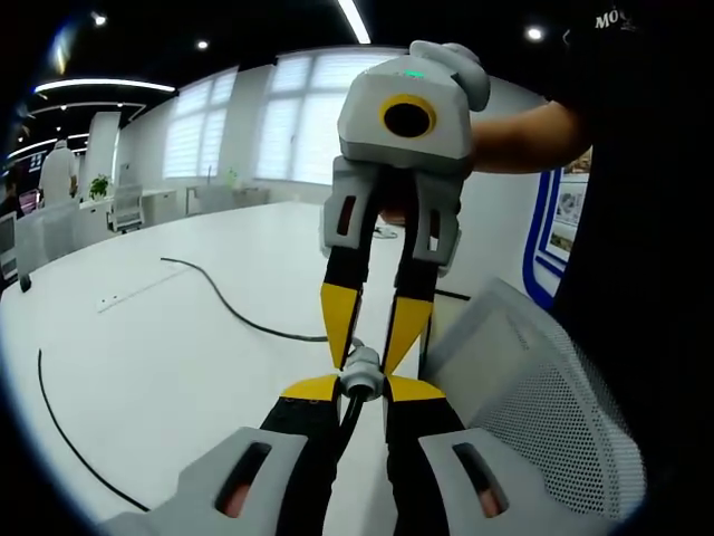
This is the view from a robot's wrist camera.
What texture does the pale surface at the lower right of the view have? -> A mesh of small holes
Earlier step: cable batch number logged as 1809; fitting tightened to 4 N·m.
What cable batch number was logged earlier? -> 1809
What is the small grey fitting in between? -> The yellow-tipped gripper jaws
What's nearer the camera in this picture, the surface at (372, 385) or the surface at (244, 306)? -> the surface at (372, 385)
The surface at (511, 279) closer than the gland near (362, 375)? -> no
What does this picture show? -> Two grey, black and yellow grippers hold a small grey fitting with a black cable over a white table in an office.
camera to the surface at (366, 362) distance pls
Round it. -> 12 centimetres
